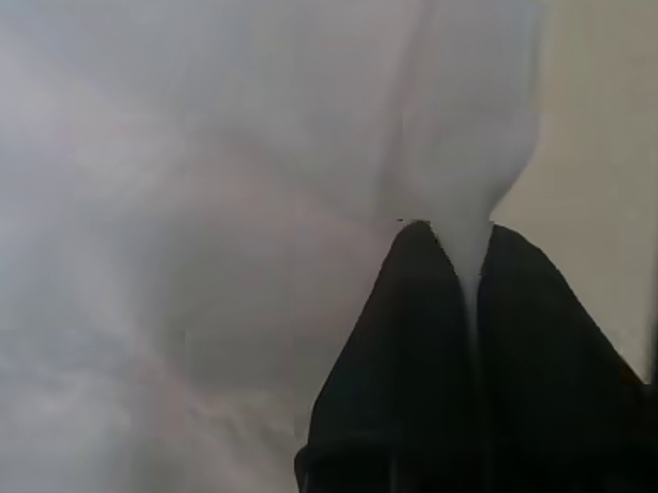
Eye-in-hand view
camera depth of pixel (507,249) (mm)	82
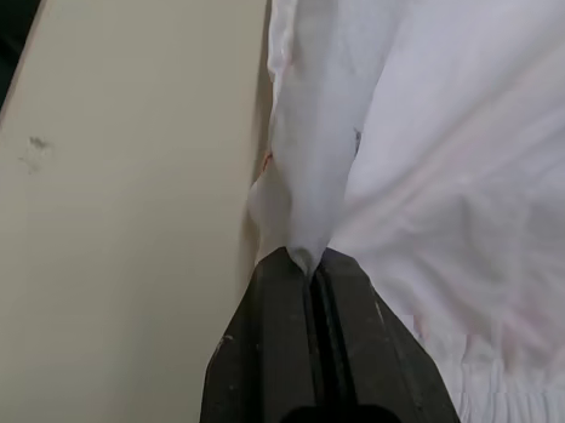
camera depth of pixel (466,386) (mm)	104
